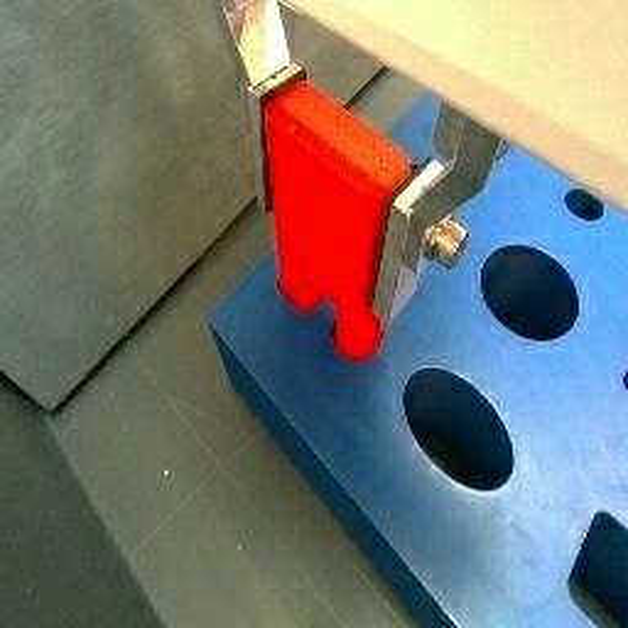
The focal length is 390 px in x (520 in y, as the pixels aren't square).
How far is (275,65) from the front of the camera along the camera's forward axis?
12.9 centimetres

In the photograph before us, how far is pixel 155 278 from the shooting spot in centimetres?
24.8

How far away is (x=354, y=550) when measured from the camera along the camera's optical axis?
0.179m

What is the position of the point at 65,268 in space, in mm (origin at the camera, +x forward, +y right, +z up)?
(220, -139, 21)

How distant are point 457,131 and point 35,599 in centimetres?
17.8

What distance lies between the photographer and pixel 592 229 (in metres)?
0.185

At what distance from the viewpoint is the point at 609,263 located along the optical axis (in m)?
0.174

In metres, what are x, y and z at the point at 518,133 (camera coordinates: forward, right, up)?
(0.065, 0.036, 0.024)

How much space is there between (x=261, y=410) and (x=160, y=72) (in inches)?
7.01

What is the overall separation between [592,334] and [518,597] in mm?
87

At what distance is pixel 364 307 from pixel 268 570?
4.19 inches

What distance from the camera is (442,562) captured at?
130 millimetres

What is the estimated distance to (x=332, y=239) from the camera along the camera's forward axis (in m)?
0.133

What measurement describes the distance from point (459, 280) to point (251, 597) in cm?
14.5

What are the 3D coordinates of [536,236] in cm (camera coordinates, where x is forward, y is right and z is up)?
(18.5, 11.1, 2.9)

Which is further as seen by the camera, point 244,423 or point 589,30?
point 244,423

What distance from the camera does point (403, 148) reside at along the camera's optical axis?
217 mm

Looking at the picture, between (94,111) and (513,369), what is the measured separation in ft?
0.810

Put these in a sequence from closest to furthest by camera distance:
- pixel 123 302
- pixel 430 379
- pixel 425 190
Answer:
pixel 425 190
pixel 430 379
pixel 123 302

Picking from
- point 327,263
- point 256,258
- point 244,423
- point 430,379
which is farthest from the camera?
point 256,258

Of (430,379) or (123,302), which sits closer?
(430,379)

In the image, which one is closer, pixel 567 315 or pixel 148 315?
pixel 567 315

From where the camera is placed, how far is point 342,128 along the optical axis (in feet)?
0.396
